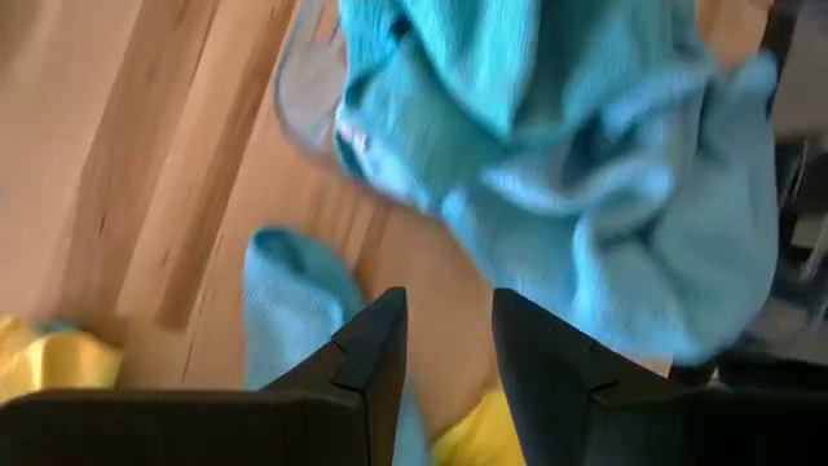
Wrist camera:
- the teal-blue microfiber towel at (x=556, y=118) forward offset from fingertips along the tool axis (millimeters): 80
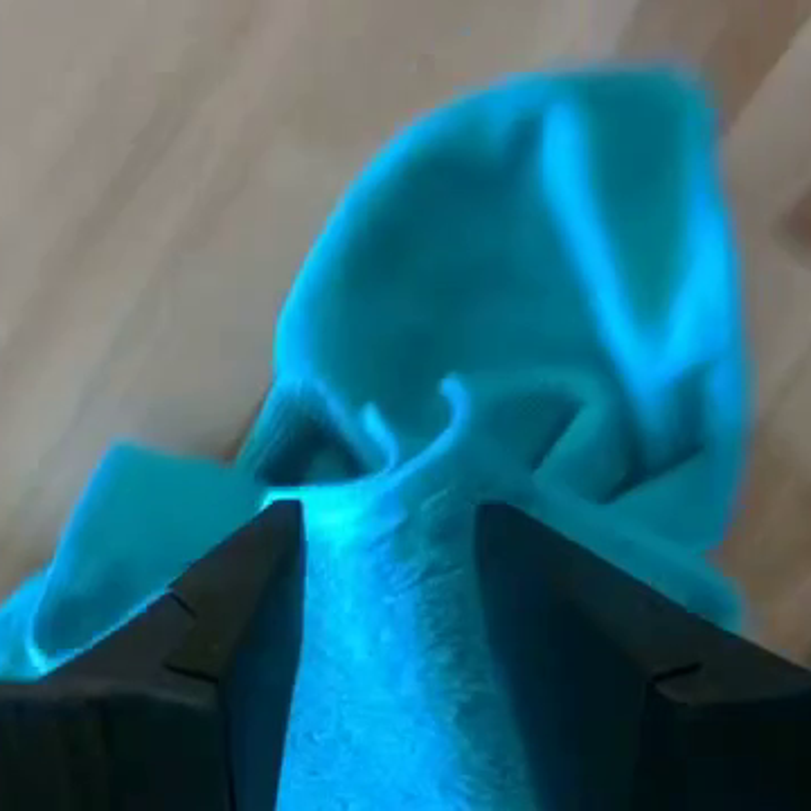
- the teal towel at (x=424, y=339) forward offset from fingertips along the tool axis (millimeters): 61
